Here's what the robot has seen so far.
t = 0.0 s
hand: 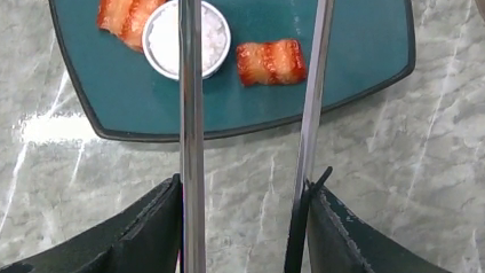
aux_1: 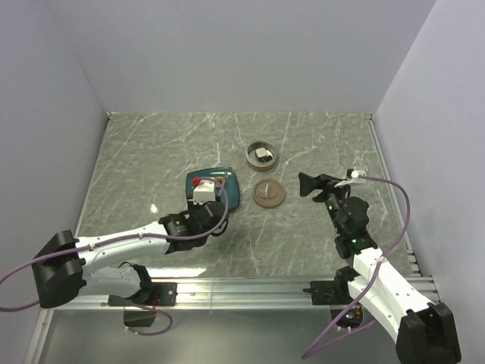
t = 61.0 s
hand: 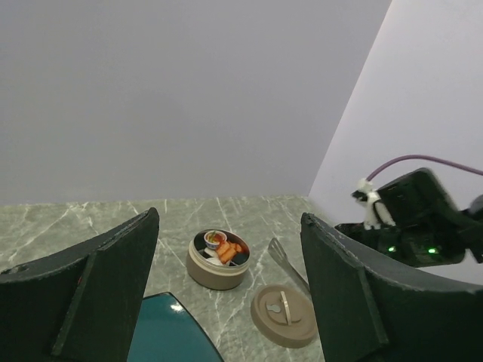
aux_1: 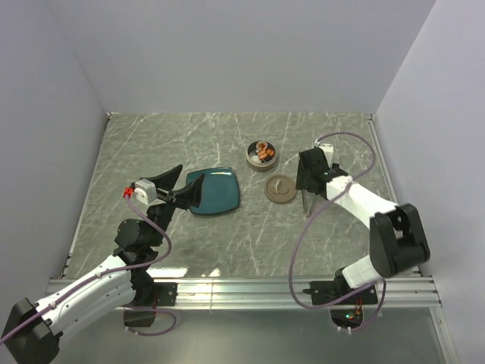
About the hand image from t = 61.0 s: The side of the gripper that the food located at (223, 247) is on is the left.
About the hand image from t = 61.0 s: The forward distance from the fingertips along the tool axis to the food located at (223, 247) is 17.0cm.
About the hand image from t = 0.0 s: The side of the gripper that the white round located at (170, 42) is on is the left.
